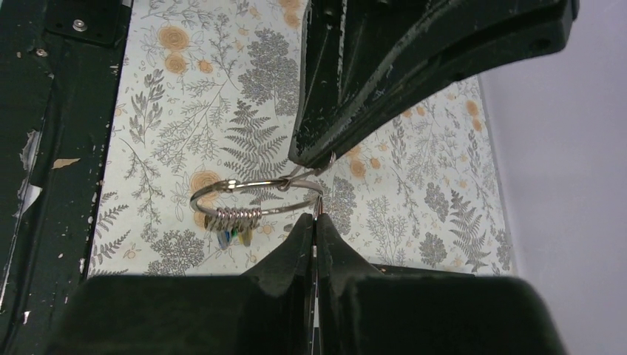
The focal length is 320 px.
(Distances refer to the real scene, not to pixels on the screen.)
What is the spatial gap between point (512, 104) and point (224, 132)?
24.68 inches

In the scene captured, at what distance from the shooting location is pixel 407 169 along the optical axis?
1.877 feet

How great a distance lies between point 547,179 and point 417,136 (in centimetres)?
27.5

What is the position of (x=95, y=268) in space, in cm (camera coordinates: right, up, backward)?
(-23.7, -9.3, -33.9)

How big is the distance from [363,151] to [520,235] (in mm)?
400

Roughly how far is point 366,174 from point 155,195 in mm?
314

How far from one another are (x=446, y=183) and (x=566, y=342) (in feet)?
1.151

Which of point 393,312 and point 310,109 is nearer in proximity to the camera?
point 393,312

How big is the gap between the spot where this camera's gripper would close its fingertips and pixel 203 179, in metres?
0.301

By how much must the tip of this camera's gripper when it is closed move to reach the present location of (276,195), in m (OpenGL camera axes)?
(-0.055, -0.002, -0.301)

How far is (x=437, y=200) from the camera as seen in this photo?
0.586 meters

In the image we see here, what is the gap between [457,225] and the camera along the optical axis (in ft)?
1.940

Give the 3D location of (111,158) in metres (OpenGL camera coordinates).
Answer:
(-0.241, 0.026, -0.372)

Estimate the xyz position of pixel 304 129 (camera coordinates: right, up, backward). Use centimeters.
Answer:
(-0.6, 2.5, -15.7)

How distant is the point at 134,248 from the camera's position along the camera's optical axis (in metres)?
0.359

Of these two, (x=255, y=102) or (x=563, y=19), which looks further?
(x=255, y=102)

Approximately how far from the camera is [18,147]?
333 millimetres

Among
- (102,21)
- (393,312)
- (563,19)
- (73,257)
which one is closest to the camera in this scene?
(393,312)

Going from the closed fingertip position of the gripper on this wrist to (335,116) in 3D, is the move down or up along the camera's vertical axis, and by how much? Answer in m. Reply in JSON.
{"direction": "up", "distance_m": 0.048}

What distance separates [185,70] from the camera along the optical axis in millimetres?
440

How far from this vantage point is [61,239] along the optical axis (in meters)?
0.332

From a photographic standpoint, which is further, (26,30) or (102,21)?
(102,21)

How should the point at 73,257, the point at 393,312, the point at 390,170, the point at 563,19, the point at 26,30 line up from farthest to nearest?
the point at 390,170
the point at 26,30
the point at 73,257
the point at 563,19
the point at 393,312

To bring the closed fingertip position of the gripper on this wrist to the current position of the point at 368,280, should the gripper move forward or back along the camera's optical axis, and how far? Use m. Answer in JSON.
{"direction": "back", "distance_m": 0.116}

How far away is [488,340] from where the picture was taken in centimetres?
2.9

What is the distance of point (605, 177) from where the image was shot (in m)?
0.539

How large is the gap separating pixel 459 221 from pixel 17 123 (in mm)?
656
